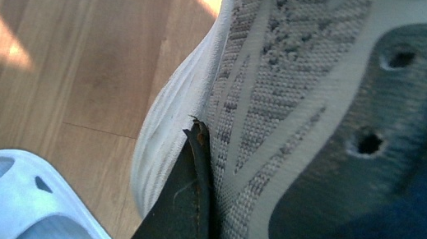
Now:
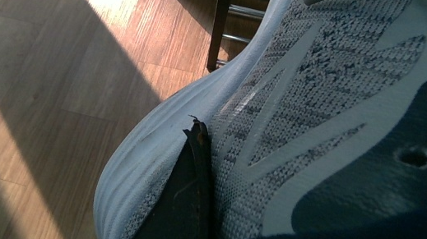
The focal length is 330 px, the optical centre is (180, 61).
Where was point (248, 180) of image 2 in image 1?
on the gripper
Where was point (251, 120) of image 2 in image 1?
on the gripper
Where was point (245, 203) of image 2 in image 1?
on the gripper
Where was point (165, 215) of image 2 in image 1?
on the gripper
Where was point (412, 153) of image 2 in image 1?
on the gripper
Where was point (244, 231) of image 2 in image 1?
on the gripper
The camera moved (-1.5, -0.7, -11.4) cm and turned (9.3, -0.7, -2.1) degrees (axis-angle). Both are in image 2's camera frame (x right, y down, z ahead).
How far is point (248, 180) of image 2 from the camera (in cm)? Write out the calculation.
Match in image 1: it moves with the camera, so can't triangulate
Depth by eye ≈ 7.0 cm
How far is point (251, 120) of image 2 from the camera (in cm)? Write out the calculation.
Match in image 1: it moves with the camera, so can't triangulate
Depth by eye ≈ 8.6 cm
